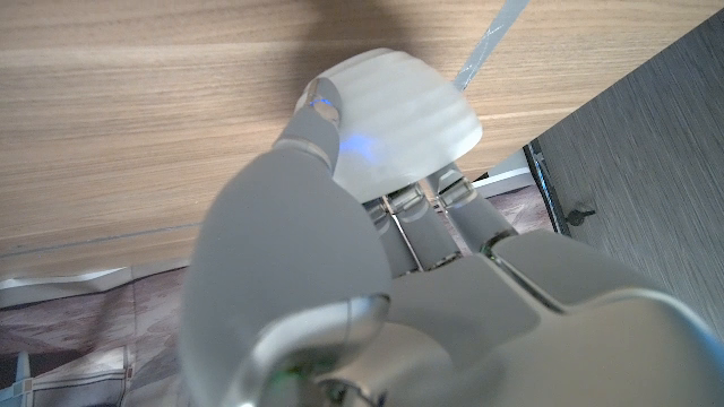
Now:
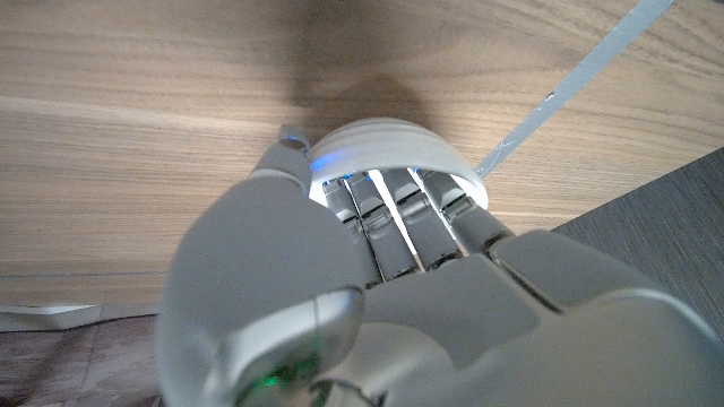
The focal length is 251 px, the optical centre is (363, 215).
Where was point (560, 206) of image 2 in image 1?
[558, 99]
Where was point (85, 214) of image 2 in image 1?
[82, 177]
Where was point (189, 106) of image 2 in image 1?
[144, 35]
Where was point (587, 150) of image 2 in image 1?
[585, 24]
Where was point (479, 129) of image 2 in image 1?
[462, 15]
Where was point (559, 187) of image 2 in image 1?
[555, 76]
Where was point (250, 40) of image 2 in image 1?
out of view
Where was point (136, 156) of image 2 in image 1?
[109, 105]
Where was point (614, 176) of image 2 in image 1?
[616, 54]
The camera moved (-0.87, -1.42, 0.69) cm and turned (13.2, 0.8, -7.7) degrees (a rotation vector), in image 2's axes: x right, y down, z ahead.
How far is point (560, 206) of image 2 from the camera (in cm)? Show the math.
Match in image 1: (558, 99)
Lens distortion: small, but non-square pixels can throw off triangulation
Depth ≈ 32.2 cm
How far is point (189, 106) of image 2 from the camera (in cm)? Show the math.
Match in image 1: (144, 35)
Lens distortion: small, but non-square pixels can throw off triangulation
Depth ≈ 15.6 cm
